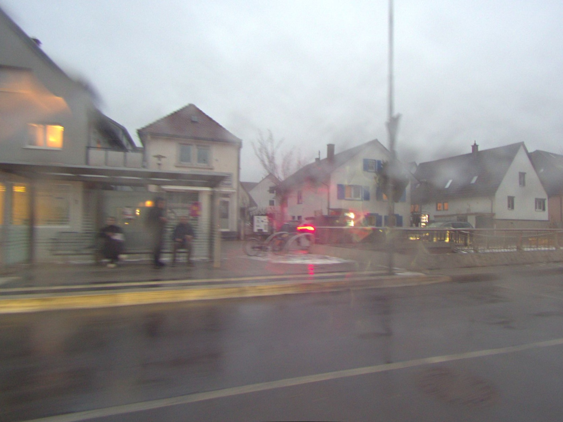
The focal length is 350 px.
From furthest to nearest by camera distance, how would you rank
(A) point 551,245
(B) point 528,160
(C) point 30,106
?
(B) point 528,160 → (C) point 30,106 → (A) point 551,245

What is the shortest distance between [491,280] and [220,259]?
7234 millimetres

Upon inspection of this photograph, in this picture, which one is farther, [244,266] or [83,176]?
[83,176]

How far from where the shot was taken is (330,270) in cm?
780

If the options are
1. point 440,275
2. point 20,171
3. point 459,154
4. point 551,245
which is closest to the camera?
point 440,275

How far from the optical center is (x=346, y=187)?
2801 centimetres

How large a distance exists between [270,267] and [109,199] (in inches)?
195

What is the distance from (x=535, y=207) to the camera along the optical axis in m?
35.0

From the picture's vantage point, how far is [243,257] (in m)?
10.5

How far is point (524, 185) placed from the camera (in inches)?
1357

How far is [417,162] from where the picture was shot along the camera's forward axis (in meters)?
46.9

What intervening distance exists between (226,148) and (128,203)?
45.8 feet

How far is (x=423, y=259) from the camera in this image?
8.80m

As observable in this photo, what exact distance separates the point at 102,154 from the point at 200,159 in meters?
5.51

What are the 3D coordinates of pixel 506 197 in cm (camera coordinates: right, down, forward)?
(2246, -126, 3321)

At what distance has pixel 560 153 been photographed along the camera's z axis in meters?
20.8

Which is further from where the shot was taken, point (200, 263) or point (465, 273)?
point (200, 263)

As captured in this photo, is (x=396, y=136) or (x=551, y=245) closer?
(x=396, y=136)

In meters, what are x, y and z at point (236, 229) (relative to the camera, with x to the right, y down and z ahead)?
(-2.94, 1.20, 23.35)

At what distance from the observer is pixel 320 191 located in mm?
28527

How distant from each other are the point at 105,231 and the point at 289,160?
26.1 feet

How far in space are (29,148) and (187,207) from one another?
14.3 m

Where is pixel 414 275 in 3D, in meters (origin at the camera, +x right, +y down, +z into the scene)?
(3.04, 1.43, 7.71)
